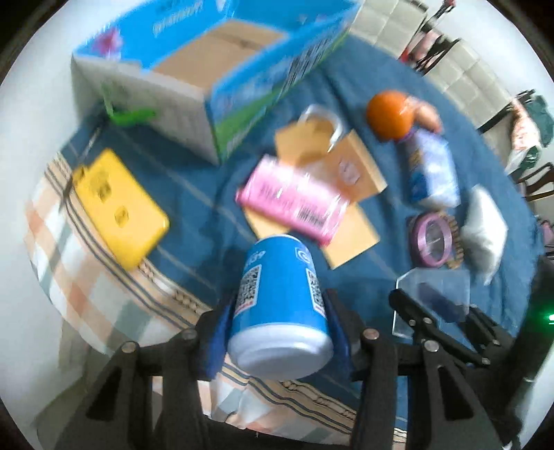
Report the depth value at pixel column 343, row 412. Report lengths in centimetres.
16.2 centimetres.
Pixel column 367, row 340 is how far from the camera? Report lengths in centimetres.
7.0 centimetres.
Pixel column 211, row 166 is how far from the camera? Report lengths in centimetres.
19.0 centimetres.
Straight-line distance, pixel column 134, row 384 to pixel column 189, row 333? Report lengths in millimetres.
32 millimetres.
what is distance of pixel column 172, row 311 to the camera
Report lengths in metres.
0.171 metres.
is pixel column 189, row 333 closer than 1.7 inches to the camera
No.
